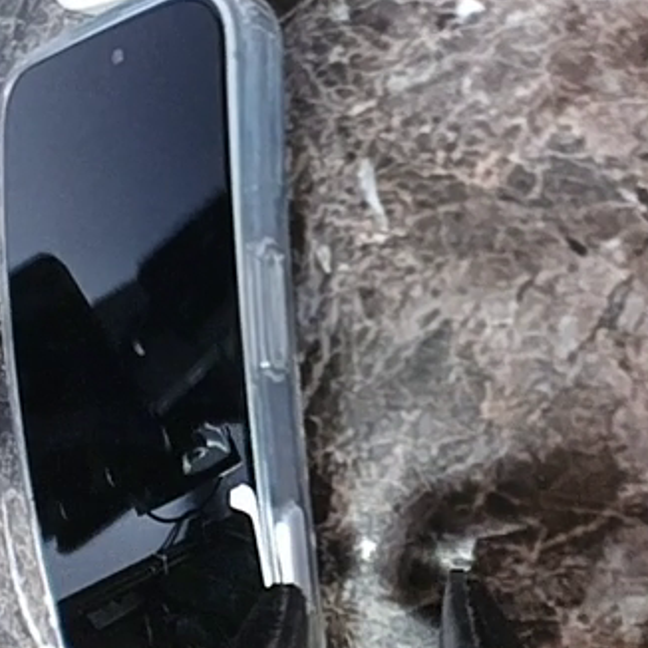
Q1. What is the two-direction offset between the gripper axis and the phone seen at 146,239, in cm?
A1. Left: 3.8 centimeters, up: 4.4 centimeters.

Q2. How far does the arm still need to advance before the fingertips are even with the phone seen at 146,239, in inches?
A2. ~1.5 inches.

